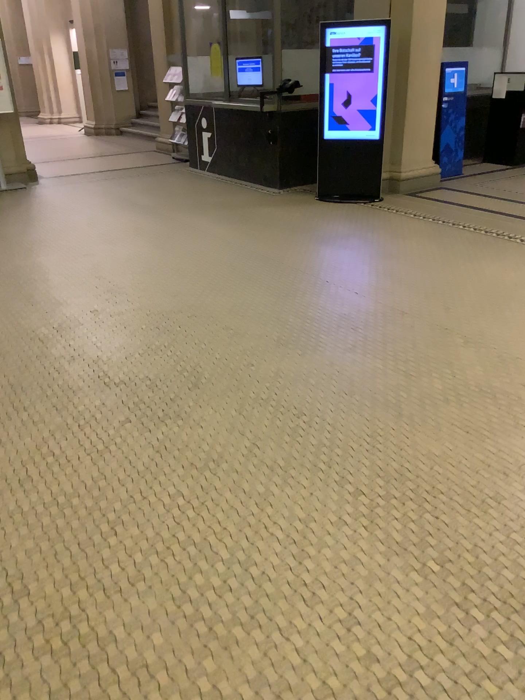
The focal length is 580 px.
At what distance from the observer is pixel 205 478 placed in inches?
89.3

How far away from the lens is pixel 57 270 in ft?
15.2

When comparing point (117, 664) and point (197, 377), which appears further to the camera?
point (197, 377)

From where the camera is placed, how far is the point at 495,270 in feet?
14.5

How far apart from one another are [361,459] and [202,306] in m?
1.87

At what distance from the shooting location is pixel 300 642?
5.26 feet

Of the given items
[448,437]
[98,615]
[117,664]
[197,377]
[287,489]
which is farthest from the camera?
[197,377]

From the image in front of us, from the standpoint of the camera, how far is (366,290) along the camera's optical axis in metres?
4.11

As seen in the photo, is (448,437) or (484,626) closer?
(484,626)

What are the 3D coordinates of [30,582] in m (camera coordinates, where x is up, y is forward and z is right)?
(-0.76, 1.83, -0.73)

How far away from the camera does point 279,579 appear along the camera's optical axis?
5.91 ft

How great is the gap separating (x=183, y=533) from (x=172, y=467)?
1.26 ft

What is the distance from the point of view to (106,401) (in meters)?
2.81

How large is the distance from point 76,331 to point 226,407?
1.34 m

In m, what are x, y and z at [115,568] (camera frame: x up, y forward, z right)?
(-0.72, 1.86, -0.47)

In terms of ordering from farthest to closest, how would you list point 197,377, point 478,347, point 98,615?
1. point 478,347
2. point 197,377
3. point 98,615

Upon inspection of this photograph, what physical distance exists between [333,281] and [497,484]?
2325mm

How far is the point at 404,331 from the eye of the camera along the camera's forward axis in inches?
137

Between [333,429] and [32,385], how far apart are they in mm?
1550

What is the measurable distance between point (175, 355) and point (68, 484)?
1131 mm

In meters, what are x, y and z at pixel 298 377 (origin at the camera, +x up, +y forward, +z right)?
(-0.18, 2.99, 0.19)

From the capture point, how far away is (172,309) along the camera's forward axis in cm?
386
